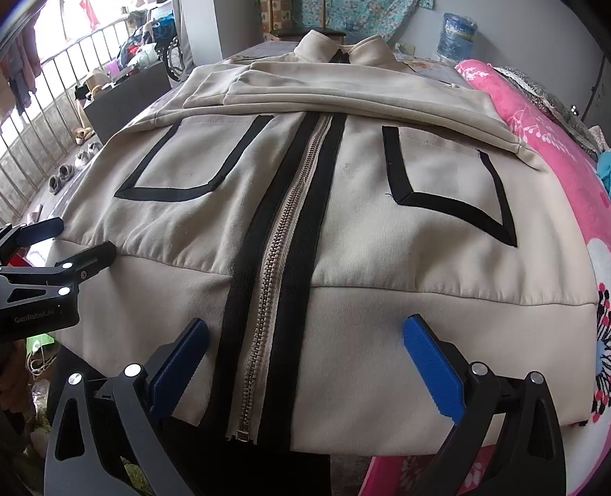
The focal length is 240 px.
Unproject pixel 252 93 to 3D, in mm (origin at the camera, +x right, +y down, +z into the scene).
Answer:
(-59, -173, 225)

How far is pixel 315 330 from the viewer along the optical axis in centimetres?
10.9

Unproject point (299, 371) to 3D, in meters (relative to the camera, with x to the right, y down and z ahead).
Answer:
(-0.003, 0.057, 0.102)

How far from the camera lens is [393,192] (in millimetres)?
150

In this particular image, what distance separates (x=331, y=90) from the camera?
0.701ft

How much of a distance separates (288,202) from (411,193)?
0.081 meters

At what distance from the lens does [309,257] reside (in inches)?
4.90

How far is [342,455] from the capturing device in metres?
0.082

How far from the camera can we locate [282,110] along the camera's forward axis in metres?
0.224

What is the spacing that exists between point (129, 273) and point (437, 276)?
7.35 inches

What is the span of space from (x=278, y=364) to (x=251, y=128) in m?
0.202

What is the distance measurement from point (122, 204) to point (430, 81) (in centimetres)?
41.0

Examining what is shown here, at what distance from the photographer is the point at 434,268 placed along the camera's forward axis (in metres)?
0.119

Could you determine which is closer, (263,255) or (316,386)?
(316,386)

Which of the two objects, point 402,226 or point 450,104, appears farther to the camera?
point 450,104

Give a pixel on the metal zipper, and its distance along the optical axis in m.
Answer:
(276, 268), 0.121 m

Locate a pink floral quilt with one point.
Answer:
(561, 159)

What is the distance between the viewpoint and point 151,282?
0.123m

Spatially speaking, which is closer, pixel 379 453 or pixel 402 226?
pixel 379 453

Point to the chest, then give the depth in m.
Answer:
(346, 99), 0.208 m
